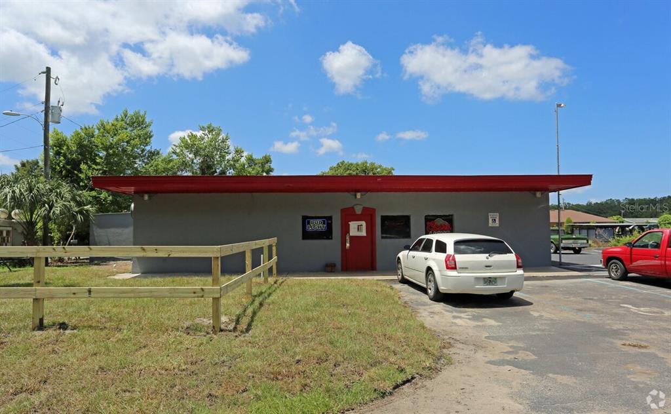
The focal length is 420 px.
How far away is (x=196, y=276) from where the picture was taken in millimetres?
13492

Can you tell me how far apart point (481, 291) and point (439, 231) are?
705cm

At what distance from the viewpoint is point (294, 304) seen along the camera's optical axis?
7.93 m

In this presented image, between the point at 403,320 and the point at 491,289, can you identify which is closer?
the point at 403,320

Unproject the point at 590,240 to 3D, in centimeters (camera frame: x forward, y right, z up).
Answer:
(4244, 2564, -332)

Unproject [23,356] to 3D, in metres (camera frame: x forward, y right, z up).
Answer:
(5.02, -3.71, -1.77)

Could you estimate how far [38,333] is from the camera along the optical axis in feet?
19.5

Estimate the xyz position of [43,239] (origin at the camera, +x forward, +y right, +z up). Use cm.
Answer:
(1820, -1258, -140)

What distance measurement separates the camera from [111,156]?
32.4 meters

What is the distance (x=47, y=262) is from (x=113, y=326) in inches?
608

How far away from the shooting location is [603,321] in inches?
297

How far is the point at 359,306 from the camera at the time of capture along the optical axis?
803cm

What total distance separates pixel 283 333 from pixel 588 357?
4075 mm

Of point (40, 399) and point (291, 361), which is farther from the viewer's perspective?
point (291, 361)

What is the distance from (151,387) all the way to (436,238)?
734 centimetres

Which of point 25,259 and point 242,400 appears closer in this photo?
point 242,400

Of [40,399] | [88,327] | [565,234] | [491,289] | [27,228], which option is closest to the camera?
[40,399]

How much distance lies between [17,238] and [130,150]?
13905 millimetres

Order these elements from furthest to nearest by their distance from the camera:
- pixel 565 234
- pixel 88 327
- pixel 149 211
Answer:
pixel 565 234 > pixel 149 211 > pixel 88 327

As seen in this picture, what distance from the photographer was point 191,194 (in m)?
15.2

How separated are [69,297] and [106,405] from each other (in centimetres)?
283

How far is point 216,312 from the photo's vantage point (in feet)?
19.7

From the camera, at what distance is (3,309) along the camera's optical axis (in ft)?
24.0
